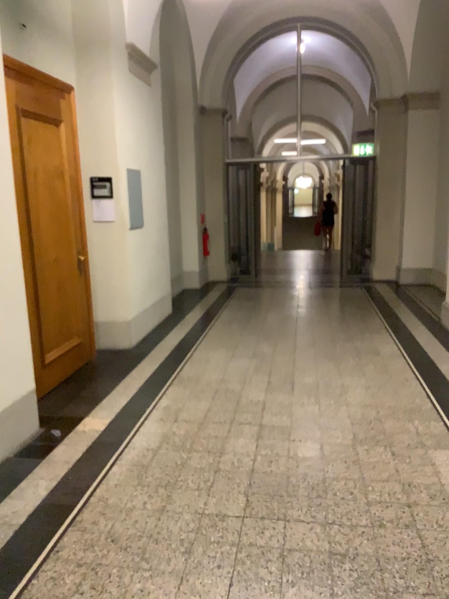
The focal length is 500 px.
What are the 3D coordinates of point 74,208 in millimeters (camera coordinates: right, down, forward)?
(-1362, -775, 4602)

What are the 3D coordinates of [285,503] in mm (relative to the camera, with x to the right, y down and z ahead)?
(309, 1050, 2512)

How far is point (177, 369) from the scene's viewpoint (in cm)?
450

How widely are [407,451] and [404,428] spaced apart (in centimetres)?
32

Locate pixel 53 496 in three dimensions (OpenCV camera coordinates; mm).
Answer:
(-883, 1056, 2613)

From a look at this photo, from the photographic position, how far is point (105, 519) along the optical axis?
2422 mm

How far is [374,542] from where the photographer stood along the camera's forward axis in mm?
2213

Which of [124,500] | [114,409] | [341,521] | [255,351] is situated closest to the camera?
[341,521]

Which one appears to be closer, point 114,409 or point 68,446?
point 68,446

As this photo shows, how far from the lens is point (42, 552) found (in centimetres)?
219

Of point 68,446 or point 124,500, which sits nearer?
point 124,500

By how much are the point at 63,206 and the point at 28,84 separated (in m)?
1.00

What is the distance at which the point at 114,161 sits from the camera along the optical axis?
4.91 m

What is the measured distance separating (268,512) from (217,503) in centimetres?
26

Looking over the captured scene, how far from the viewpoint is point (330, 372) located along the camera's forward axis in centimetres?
434

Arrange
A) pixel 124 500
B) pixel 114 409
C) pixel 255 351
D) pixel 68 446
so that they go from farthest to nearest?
pixel 255 351 > pixel 114 409 > pixel 68 446 > pixel 124 500

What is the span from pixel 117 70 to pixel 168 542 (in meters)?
4.26

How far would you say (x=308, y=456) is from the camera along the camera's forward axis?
294 cm

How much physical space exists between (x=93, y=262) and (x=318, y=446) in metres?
2.94

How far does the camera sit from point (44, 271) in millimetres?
3963

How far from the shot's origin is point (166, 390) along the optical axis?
158 inches

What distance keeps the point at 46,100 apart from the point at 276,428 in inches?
121
